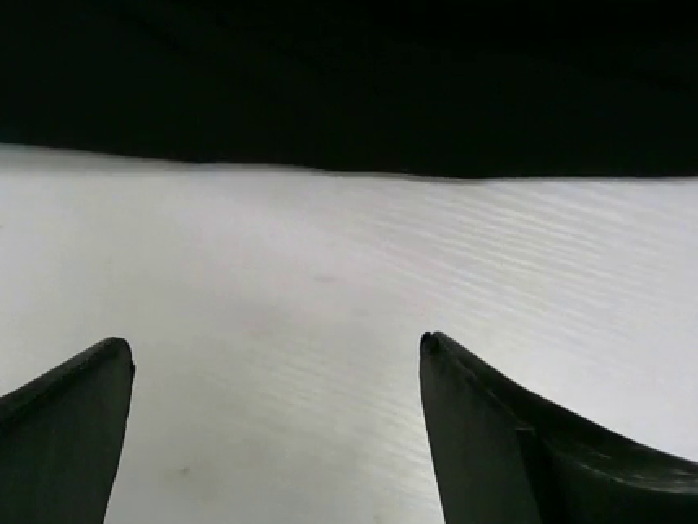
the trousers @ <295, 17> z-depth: 9.5 inches.
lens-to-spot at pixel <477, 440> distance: 4.1 inches.
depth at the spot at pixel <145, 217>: 10.4 inches.
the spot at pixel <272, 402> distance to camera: 10.9 inches.
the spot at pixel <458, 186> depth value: 10.0 inches.
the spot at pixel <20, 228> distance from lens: 10.6 inches.
